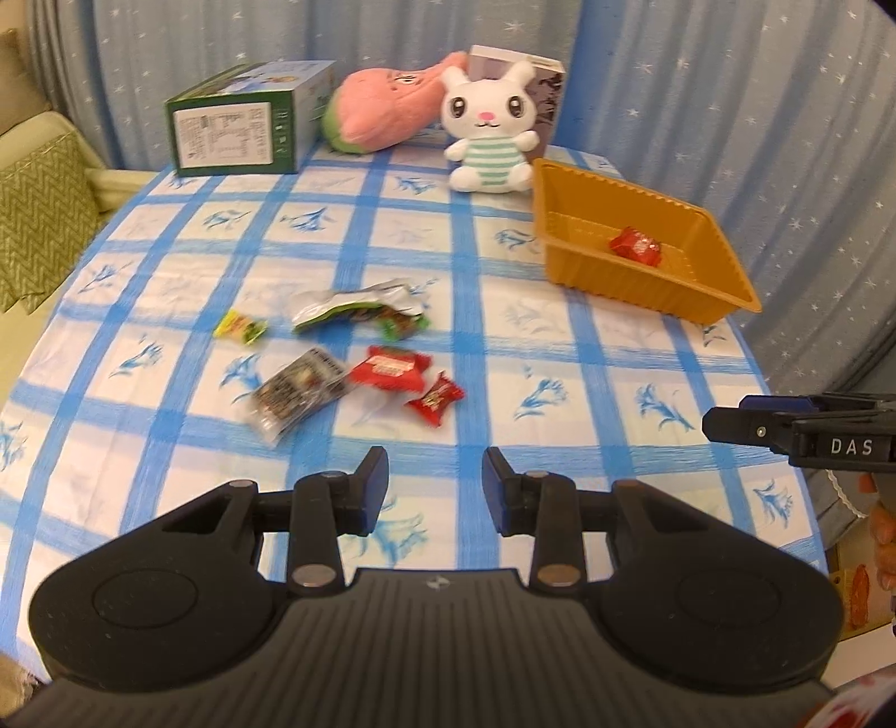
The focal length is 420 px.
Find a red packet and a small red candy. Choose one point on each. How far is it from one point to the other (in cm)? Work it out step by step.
Red packet: pixel (388, 367), depth: about 29.3 cm
Small red candy: pixel (435, 397), depth: about 30.5 cm
Difference in the image plane: about 4.0 cm
Depth difference = 30.5 - 29.3 = 1.2 cm
Total distance = sqrt(difference in the image plane^2 + depth difference^2) = sqrt(4.0^2 + 1.2^2) = 4.2 cm
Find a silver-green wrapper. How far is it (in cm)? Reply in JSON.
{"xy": [358, 305], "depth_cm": 34.6}
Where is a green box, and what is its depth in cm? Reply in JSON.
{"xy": [241, 126], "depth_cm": 46.7}
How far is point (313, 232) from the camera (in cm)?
44.1
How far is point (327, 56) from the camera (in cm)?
70.8
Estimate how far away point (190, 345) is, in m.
0.326
